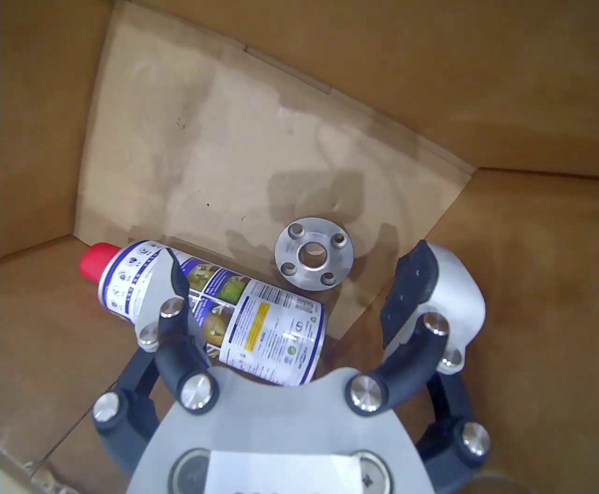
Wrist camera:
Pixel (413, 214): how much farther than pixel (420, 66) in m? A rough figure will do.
0.08
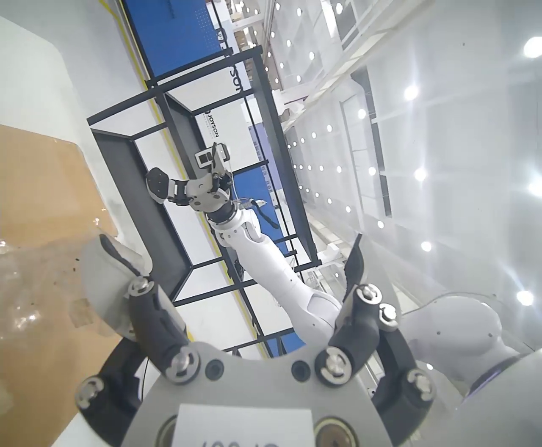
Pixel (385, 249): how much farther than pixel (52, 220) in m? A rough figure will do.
5.28
